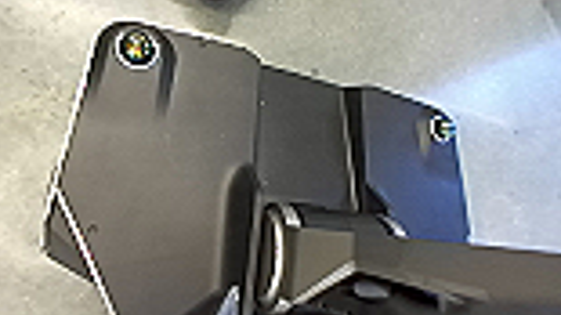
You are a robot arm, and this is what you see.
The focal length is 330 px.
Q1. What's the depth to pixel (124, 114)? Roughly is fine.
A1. ~42 cm.

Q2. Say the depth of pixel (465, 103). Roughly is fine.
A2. ~113 cm.

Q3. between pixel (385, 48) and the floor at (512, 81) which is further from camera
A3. The floor at (512, 81).

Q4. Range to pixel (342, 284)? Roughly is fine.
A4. ~31 cm.

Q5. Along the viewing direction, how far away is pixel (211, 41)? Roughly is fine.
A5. ~49 cm.

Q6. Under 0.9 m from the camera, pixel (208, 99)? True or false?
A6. True.

